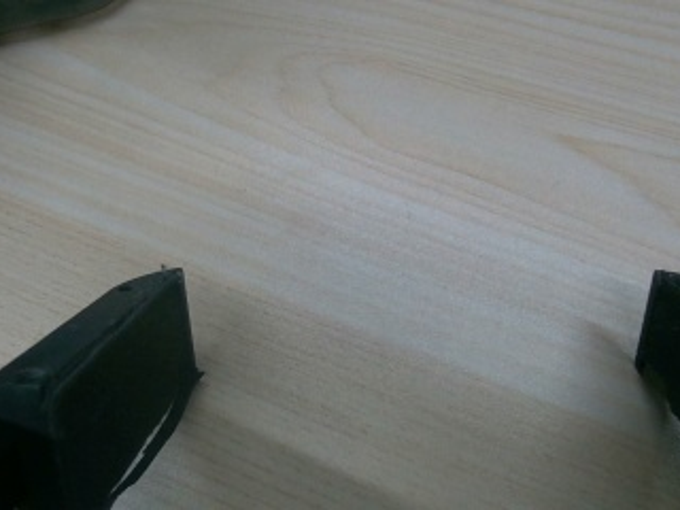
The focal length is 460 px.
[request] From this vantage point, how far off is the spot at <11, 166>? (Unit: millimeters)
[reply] 129 millimeters
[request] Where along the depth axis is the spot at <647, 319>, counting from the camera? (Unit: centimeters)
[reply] 7.9 centimeters
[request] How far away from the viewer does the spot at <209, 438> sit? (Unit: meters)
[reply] 0.093 meters
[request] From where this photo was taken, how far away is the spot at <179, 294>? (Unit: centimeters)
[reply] 8.0 centimeters
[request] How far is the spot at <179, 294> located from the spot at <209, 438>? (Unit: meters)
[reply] 0.032 meters
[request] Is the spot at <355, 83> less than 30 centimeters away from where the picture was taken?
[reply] Yes
